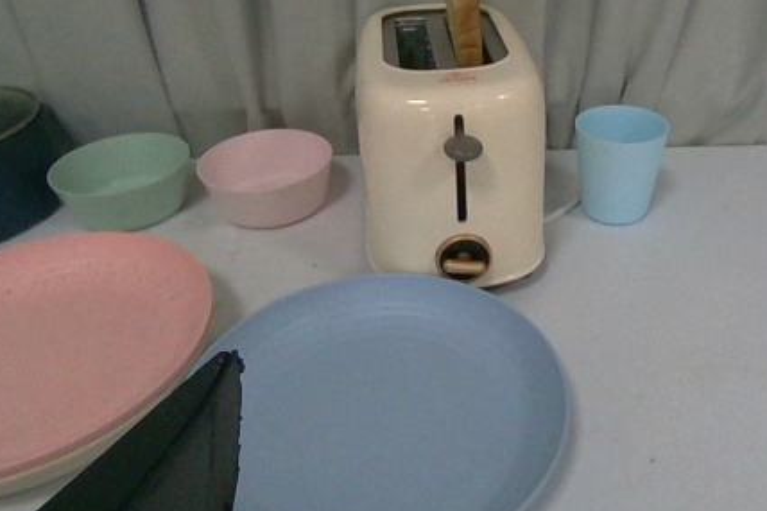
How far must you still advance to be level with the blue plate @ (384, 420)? 22.6 cm
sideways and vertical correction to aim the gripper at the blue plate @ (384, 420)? 4.7 cm to the left and 26.1 cm down
